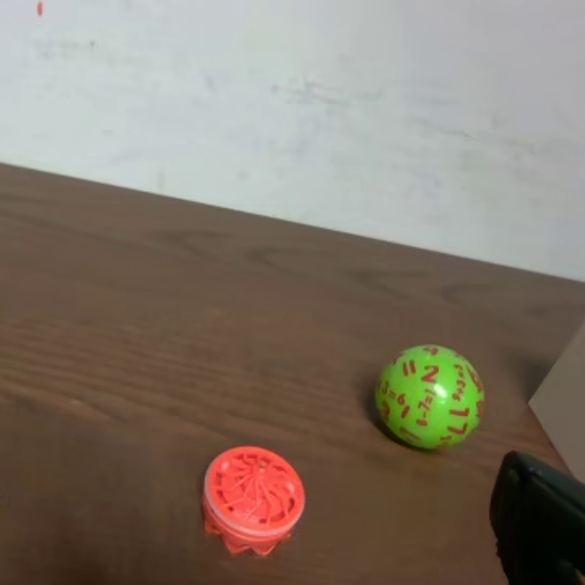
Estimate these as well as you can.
Q: Before I do anything, I need to know how wide the green numbered ball at (431, 387) is.
A. 131 mm B. 64 mm
A: B. 64 mm
Q: Depth reading at the green numbered ball at (431, 387)?
A. 316 mm B. 2008 mm C. 1084 mm D. 585 mm
A: A. 316 mm
